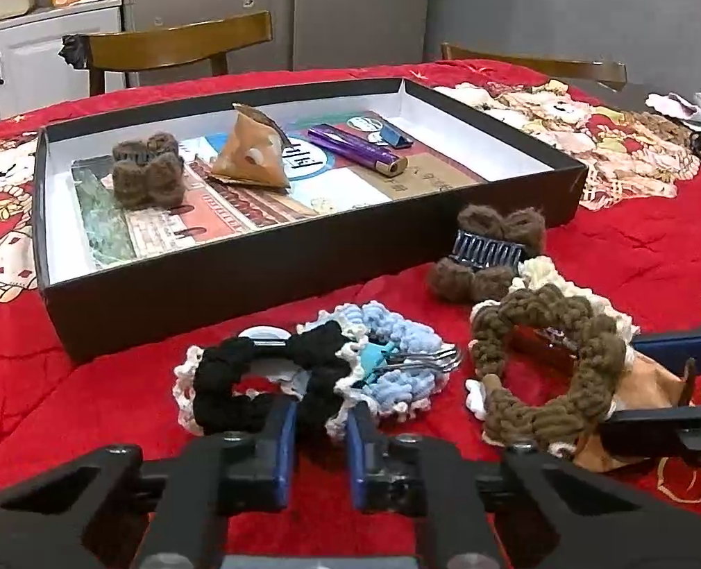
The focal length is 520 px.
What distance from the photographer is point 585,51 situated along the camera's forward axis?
3.715ft

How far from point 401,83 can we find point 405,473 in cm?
42.3

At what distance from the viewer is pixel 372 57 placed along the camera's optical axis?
1524mm

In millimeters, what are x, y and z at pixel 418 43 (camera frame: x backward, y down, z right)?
(-1567, -790, 231)

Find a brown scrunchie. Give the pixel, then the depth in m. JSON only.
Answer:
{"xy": [552, 373], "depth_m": 0.212}

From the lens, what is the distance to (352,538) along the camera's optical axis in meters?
0.15

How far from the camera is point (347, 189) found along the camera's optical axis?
13.04 inches

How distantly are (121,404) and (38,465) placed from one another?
0.04m

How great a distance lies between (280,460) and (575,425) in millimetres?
103

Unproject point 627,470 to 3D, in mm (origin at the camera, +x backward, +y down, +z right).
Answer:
(-172, 71, 108)

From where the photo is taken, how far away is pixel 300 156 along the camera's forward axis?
0.37 m

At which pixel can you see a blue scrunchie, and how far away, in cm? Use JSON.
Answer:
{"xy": [402, 352], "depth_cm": 20.1}

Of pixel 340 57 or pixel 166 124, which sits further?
pixel 340 57

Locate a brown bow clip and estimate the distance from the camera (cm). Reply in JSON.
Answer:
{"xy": [486, 252], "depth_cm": 24.4}

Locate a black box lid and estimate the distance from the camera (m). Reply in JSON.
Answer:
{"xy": [295, 266], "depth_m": 0.231}

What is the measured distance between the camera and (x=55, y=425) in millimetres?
170

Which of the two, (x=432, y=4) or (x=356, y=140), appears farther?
(x=432, y=4)

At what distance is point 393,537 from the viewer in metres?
0.15

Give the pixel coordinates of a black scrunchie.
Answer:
[253,387]

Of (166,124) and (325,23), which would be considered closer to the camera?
(166,124)

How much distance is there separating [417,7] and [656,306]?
152.3 centimetres

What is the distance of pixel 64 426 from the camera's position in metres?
0.17

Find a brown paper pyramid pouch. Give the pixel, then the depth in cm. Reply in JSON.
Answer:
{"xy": [250, 151], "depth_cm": 31.0}
